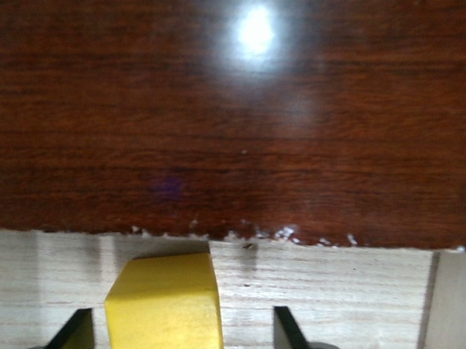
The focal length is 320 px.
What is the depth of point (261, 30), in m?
0.086
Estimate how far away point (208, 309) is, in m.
0.134
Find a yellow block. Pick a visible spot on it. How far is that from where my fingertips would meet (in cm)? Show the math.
Where the fingertips would meet: at (183, 314), depth ≈ 16.4 cm
Yellow block: at (163, 314), depth ≈ 13.2 cm
Ahead = object depth − fingertip depth = 13.2 − 16.4 = -3.2 cm
Right of the fingertips ≈ -0.6 cm
Down from the fingertips ≈ -1.1 cm
Total distance = √(ahead² + right² + down²) = √((-3.2)² + (-0.6)² + (-1.1)²) = 3.4 cm
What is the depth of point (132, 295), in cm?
13.3
